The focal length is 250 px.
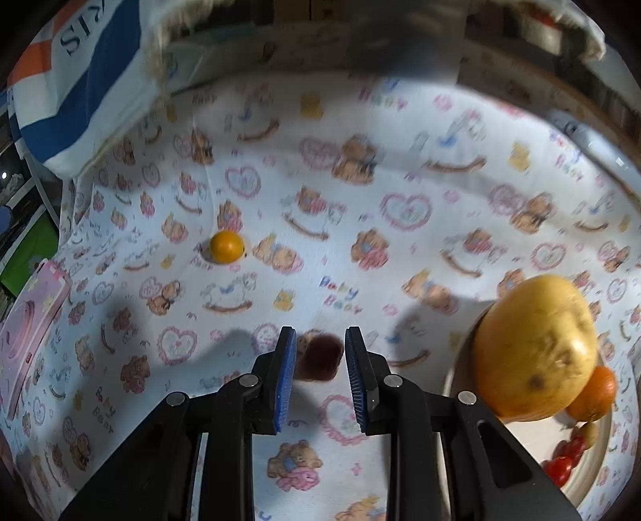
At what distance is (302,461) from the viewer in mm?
107

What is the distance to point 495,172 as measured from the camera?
115mm

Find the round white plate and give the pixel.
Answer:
[592,469]

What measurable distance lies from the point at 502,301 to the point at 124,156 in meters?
0.390

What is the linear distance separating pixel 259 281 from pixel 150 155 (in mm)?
187

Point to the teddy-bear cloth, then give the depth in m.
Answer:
(401, 200), 0.159 m

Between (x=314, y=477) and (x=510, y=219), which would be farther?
(x=510, y=219)

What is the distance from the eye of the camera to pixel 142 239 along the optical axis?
23.8 centimetres

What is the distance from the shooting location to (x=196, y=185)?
0.680 feet

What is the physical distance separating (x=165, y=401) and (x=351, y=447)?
0.339 feet

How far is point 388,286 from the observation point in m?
0.187

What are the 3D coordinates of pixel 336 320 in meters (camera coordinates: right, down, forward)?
(0.011, 0.035, 0.170)

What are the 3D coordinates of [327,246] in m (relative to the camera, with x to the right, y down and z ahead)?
(0.006, -0.020, 0.203)

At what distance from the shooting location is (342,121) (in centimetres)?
12.9

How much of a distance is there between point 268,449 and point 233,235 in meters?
0.164

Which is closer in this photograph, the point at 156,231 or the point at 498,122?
the point at 498,122

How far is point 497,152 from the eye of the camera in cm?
10.5

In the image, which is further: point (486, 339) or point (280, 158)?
point (280, 158)

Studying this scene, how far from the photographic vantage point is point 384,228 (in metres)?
0.179

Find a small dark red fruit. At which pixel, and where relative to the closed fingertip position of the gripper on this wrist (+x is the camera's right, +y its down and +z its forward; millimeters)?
(321, 356), offset (-1, 9, -6)
